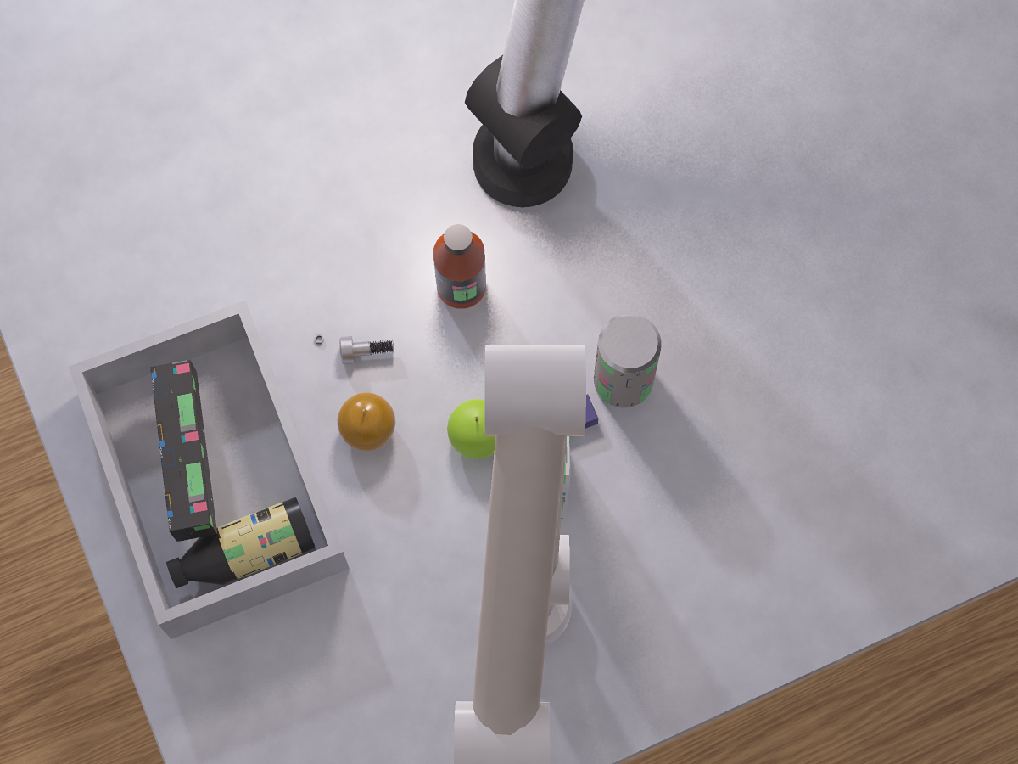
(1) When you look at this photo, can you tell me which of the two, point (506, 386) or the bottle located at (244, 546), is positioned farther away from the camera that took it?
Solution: bottle located at (244, 546)
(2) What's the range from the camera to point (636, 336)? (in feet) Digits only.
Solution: 6.2
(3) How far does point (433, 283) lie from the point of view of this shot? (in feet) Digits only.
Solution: 6.7
